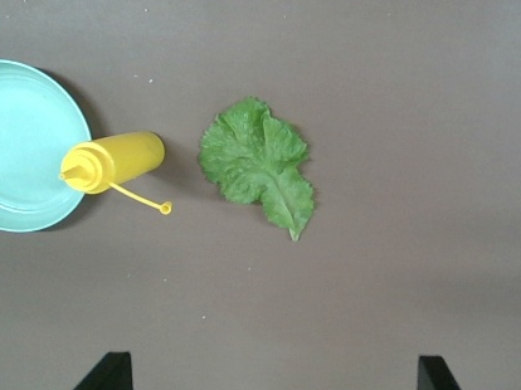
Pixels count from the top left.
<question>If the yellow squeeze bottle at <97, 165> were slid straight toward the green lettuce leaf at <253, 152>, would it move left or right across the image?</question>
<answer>Right</answer>
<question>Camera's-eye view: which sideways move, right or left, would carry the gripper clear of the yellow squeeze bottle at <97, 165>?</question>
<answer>Right</answer>
